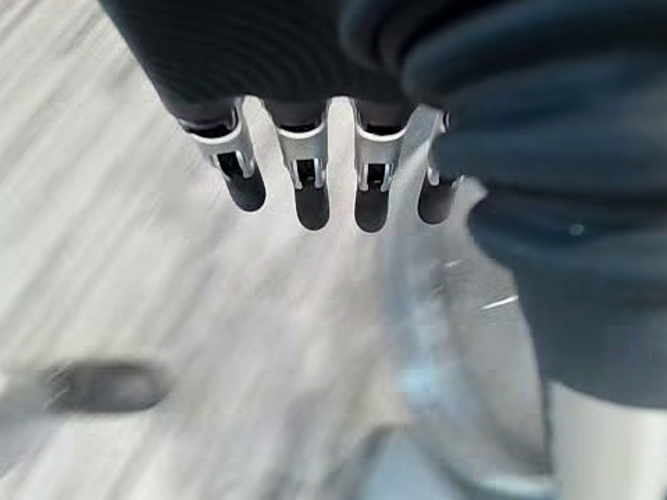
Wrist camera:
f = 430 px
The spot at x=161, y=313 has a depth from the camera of 552 millimeters.
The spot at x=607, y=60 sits 70 millimeters from the camera.
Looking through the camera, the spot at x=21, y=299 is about 496 millimeters away.
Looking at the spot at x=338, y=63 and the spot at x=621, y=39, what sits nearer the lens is the spot at x=621, y=39.
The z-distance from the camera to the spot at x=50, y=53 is 561 millimeters.
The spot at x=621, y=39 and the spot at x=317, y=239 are 593 millimeters apart.
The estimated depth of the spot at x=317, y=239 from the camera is 656 millimeters.
